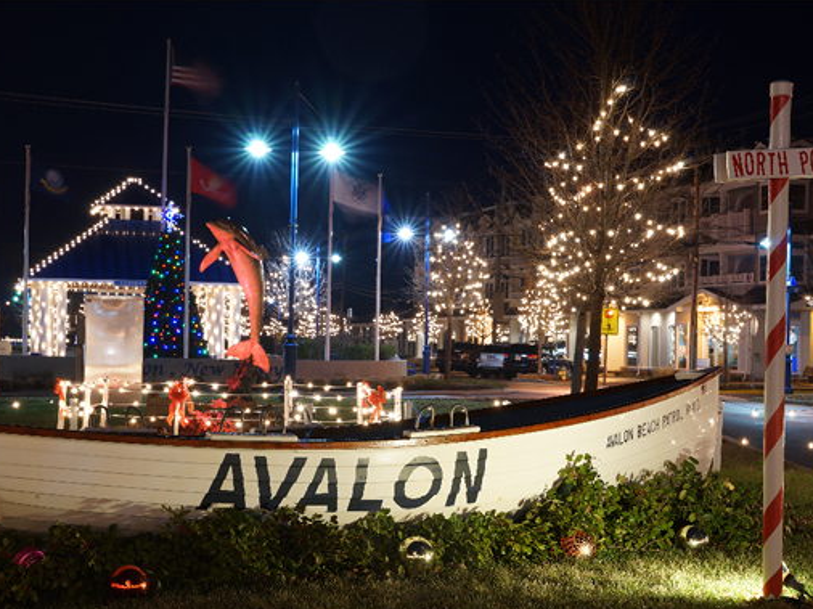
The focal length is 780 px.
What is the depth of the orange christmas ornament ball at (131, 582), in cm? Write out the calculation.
Opposite edges: (108, 581), (149, 581)
Real size ≈ 28.5 cm
Size in the image = 149 - 108 = 41 px
Distance from the camera = focal length × real size / size in the image = 780 × 28.5 / 41 = 542.2 cm
